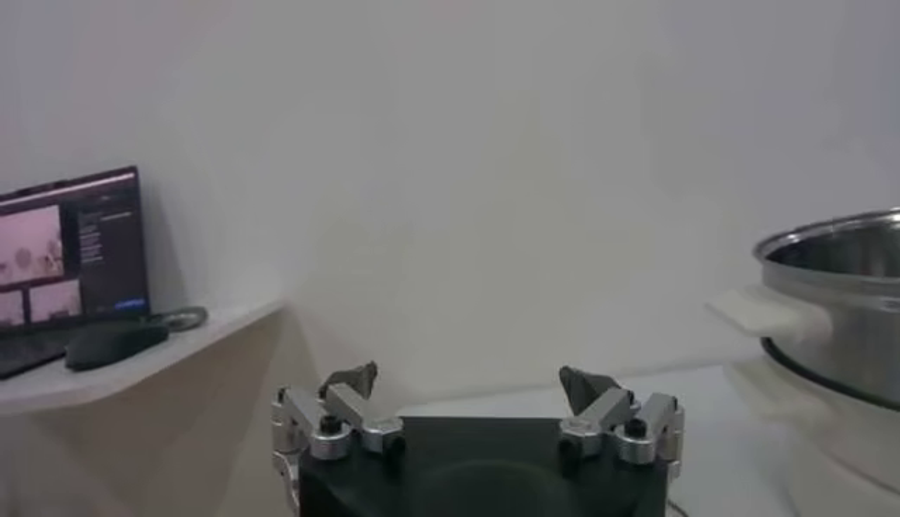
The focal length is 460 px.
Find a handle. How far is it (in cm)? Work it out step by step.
Position in the image: (764, 312)
Edges: (718, 297), (828, 336)
Apparent size = sqrt((828 - 718)^2 + (336 - 297)^2) = 117 px
Real size ≈ 7.6 cm
Depth = focal length * real size / apparent size = 460 * 7.6 / 117 = 29.9 cm
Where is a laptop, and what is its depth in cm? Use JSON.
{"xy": [73, 263], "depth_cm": 76.1}
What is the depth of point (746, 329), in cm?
29.2
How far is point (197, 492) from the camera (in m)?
0.848
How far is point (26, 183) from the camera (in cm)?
82.2
